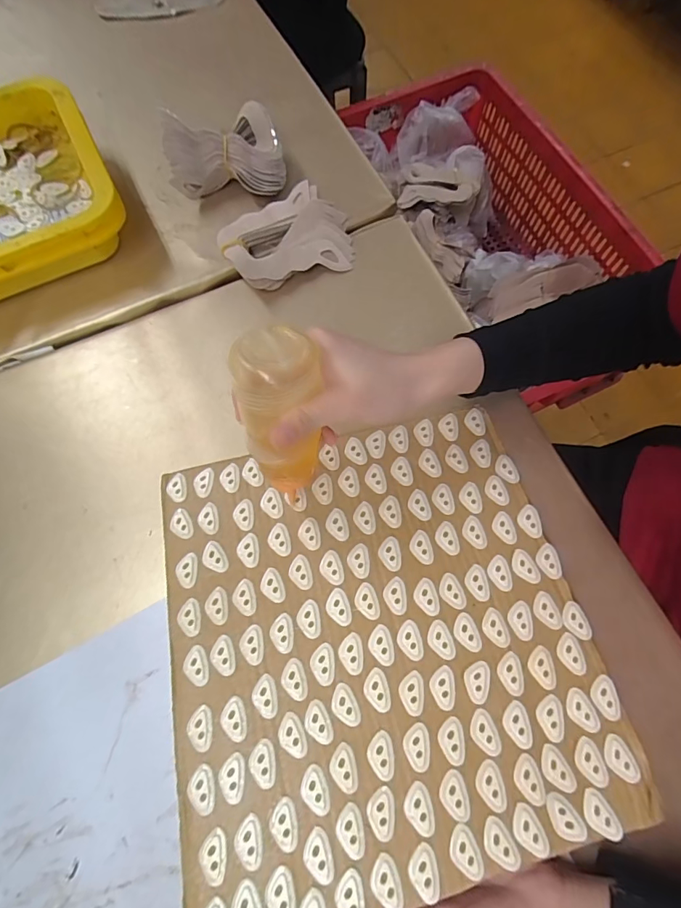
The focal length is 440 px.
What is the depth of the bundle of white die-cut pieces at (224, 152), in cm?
44.5
